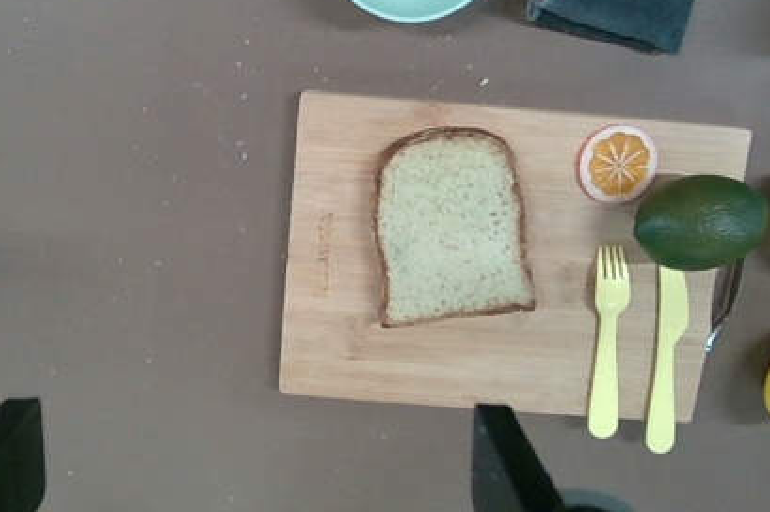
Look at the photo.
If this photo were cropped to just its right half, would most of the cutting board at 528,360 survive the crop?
Yes
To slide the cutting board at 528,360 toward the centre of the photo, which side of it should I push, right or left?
Right
